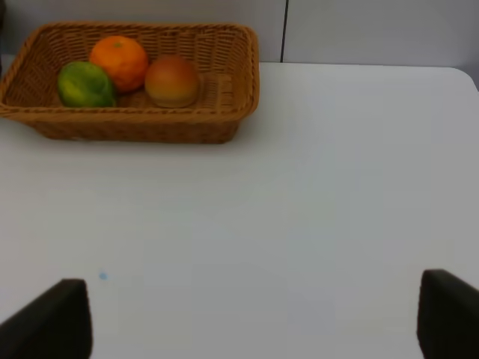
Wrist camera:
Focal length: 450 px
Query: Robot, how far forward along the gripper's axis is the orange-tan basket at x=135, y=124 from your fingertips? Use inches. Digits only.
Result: 15.5
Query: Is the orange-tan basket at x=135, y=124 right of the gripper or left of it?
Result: left
